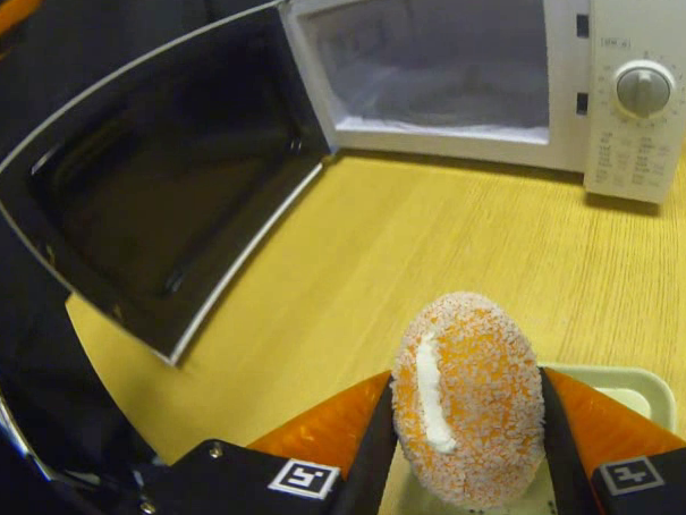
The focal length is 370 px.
Q1. How much distance separates the camera from the surface at [298, 129]? Roughly is fine. Write numbers in words.
A1. three hundred eighty-eight millimetres

Q2. What's the camera depth reading for the surface at [612, 213]? Roughly is fine. Write numbers in words.
A2. two hundred forty-seven millimetres

Q3. Which would the camera see as farther away: the surface at [446, 233] or the surface at [322, 410]?
A3. the surface at [446, 233]

Q4. If you measured from the camera, would the surface at [421, 287] or the surface at [392, 157] be closer?
A4. the surface at [421, 287]

